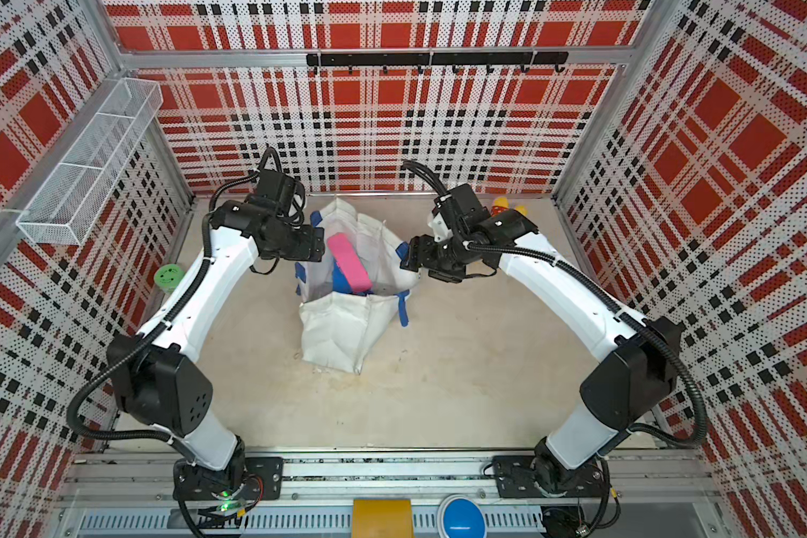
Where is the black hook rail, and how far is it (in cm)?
(450, 62), 90.9 cm
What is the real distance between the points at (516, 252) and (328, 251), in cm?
54.3
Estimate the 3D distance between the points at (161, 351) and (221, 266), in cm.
12.2
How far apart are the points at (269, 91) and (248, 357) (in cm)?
65.9
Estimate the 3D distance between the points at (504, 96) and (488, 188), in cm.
31.6
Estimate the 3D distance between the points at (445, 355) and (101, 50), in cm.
103.7
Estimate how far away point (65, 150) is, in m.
0.724
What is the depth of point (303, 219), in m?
0.729
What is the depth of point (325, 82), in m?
0.987
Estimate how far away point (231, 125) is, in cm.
108.0
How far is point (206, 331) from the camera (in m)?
0.495
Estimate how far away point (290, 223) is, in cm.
71.5
